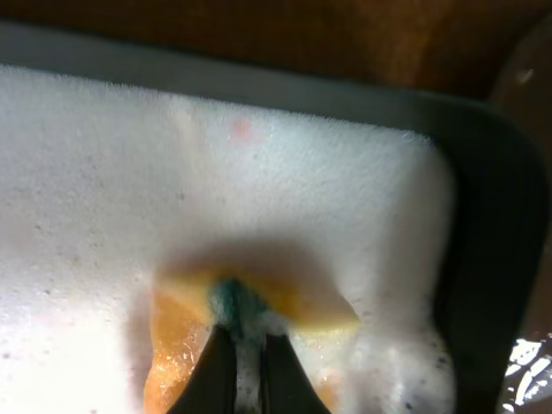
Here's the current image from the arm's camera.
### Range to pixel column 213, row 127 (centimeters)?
approx. 10.7 cm

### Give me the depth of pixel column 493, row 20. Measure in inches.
approx. 4.6 in

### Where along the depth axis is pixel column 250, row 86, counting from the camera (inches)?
approx. 4.0 in

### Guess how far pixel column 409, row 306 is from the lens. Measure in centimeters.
approx. 12.3 cm

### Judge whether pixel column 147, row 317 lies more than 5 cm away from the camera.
yes

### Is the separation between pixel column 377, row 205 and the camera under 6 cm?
no

